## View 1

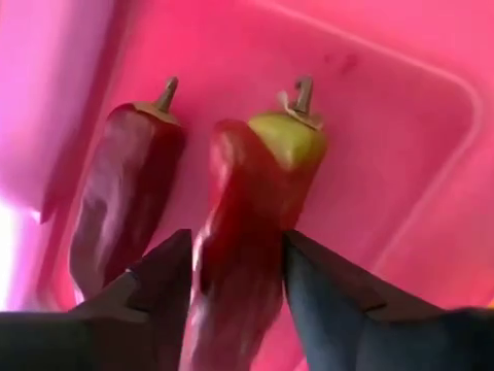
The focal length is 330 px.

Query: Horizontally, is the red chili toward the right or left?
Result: Left
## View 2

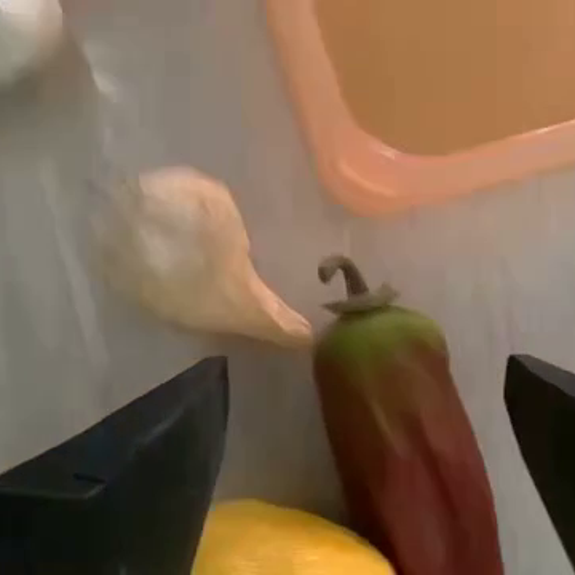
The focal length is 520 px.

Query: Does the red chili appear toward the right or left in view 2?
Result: Right
